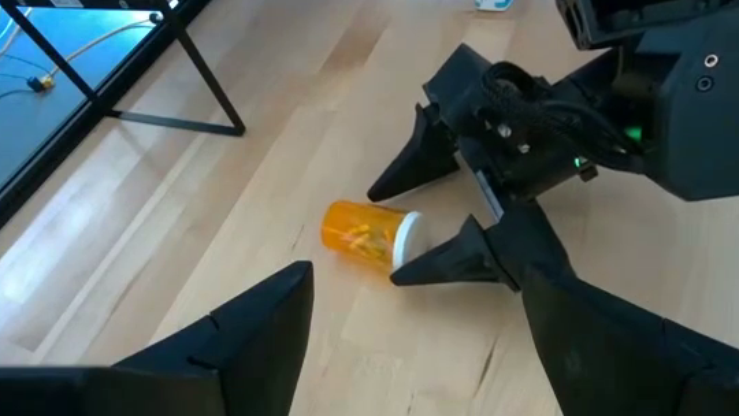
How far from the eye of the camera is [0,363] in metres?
0.35

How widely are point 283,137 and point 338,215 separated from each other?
14.3 cm

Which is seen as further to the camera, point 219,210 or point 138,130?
point 138,130

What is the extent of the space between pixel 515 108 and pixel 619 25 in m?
0.06

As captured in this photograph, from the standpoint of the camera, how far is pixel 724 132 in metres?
0.18

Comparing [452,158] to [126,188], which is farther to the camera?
[126,188]

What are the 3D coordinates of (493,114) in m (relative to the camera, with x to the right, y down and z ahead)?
(0.065, -0.049, 0.231)

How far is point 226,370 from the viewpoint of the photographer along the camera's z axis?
6.4 centimetres

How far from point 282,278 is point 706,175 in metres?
0.19

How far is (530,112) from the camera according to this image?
0.760ft

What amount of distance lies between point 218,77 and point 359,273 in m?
0.32

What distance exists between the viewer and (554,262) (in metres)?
0.22

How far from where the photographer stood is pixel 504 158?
0.857 ft

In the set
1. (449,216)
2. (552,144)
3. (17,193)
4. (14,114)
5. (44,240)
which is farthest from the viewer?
(14,114)

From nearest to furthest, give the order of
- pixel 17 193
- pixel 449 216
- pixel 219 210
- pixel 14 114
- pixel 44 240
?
pixel 449 216, pixel 219 210, pixel 44 240, pixel 17 193, pixel 14 114

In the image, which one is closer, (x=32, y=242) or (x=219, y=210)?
(x=219, y=210)

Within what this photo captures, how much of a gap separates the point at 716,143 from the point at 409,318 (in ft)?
0.64

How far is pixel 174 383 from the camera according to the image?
0.06 m

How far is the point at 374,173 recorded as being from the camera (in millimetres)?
381

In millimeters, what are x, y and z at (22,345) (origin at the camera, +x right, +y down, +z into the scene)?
(-281, 111, 359)

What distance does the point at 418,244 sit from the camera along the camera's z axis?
0.997 feet

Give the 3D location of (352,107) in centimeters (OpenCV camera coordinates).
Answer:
(-1.7, -9.8, 43.5)

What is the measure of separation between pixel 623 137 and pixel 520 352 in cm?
13.9
